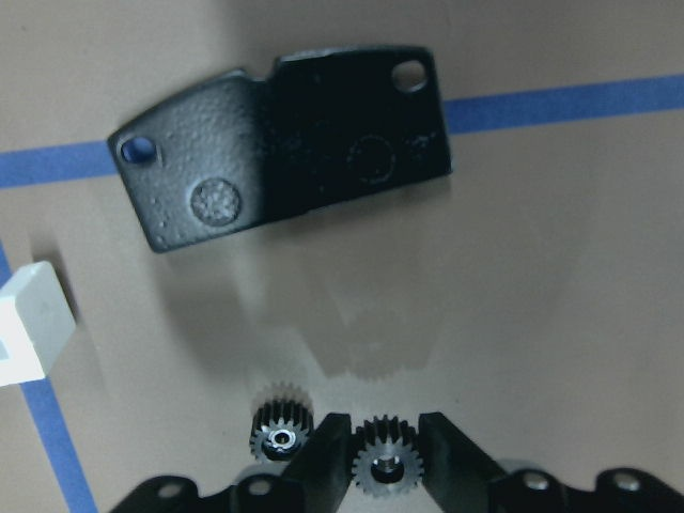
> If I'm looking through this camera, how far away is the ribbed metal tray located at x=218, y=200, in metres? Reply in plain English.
I'd need a view that shows the ribbed metal tray, and this one doesn't.
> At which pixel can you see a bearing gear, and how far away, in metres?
x=385, y=467, 0.145 metres
